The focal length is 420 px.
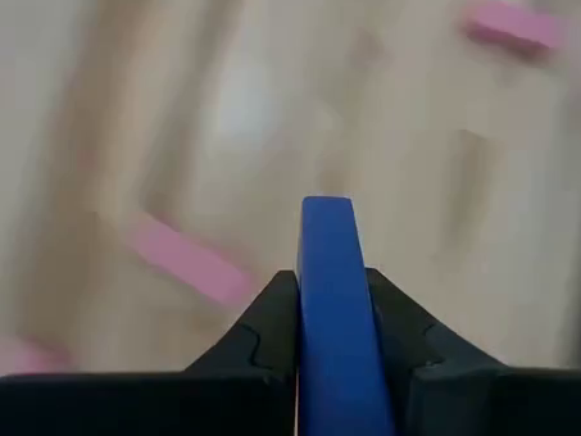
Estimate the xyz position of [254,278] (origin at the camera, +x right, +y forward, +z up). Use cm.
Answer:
(-2.3, 26.6, -3.9)

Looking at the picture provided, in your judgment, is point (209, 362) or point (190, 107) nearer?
point (209, 362)

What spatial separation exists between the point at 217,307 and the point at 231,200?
6.8cm

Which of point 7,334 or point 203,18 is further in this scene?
point 203,18

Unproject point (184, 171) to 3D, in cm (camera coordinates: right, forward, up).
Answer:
(-6.7, 25.9, 2.9)

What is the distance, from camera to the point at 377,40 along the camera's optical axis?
0.980 ft

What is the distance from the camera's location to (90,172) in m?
0.246

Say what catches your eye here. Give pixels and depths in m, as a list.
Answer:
- blue-purple block [330, 312]: 0.080 m

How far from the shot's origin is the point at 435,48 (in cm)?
31.0

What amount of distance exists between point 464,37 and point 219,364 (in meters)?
0.335

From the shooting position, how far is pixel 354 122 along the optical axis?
29.0 centimetres

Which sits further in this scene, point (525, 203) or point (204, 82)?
point (525, 203)

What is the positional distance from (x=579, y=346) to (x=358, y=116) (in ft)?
0.824

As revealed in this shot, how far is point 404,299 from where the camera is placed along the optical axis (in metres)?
0.087

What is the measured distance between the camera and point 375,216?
0.290m

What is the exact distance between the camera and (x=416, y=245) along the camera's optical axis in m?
0.296

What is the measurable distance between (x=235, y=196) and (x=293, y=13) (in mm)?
133

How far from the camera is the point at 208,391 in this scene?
34mm
